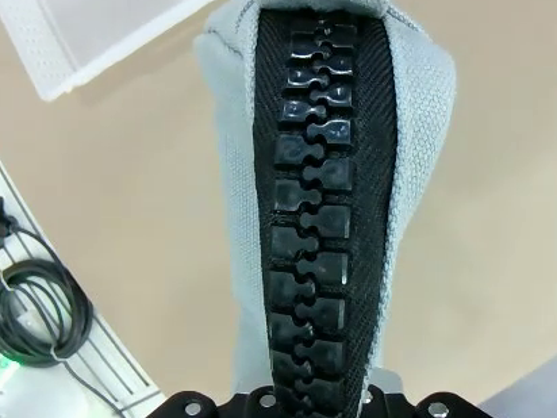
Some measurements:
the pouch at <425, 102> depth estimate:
10 centimetres
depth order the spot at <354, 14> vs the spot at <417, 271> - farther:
the spot at <417, 271>
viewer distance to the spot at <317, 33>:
9 centimetres
